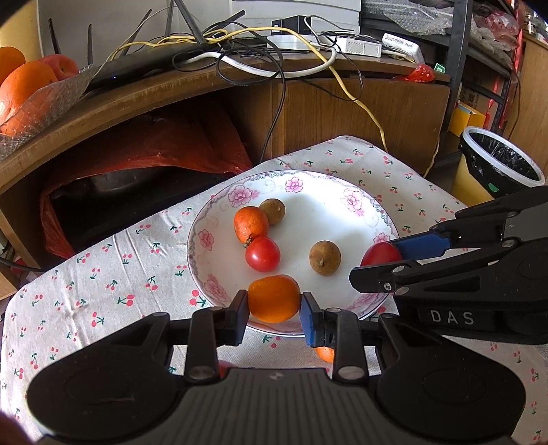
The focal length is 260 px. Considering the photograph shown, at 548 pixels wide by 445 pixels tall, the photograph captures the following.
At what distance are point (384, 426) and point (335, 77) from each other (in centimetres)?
38.1

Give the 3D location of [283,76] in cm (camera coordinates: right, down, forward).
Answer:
(1.0, -17.7, 24.0)

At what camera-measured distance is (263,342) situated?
0.595ft

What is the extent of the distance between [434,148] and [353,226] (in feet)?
1.515

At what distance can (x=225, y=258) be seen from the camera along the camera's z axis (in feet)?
0.729

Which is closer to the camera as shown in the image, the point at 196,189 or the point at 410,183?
the point at 410,183

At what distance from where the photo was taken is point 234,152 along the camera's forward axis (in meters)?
0.416

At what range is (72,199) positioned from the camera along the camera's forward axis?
273 millimetres

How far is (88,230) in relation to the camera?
0.956 feet

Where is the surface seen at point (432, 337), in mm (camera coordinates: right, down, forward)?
(55, 35, 71)

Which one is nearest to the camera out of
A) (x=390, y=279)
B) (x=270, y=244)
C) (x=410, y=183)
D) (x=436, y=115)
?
(x=390, y=279)

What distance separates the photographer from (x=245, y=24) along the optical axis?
1.437 ft

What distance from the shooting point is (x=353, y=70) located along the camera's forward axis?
310mm

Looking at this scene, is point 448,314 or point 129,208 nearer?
point 448,314

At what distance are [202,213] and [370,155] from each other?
10.02 inches

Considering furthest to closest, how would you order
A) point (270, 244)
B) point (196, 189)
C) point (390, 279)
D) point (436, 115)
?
1. point (436, 115)
2. point (196, 189)
3. point (270, 244)
4. point (390, 279)

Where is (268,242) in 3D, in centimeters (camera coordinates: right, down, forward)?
(-0.5, 0.4, 20.8)

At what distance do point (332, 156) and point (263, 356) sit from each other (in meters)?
0.273

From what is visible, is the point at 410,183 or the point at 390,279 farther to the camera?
the point at 410,183

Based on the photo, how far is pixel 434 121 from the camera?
1.475 ft

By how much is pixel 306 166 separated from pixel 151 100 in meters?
0.206

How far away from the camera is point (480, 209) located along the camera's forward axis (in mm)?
128

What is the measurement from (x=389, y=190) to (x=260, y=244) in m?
0.194
